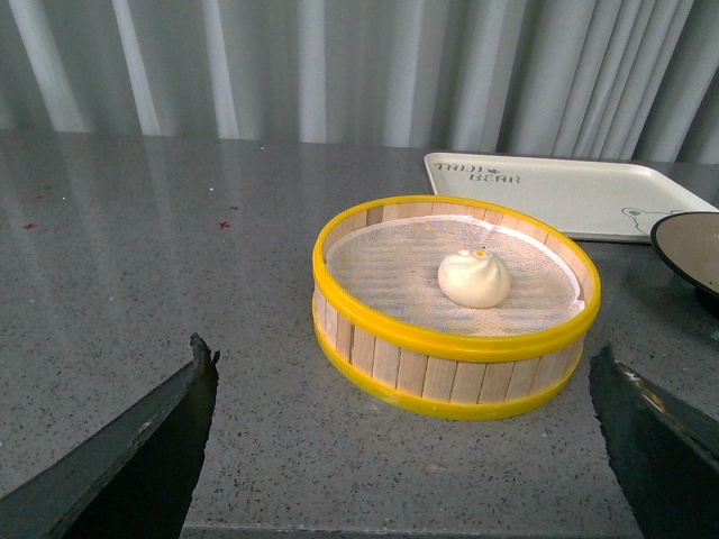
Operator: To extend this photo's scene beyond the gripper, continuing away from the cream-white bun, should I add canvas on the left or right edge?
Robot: left
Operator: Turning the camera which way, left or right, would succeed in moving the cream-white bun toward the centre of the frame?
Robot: right
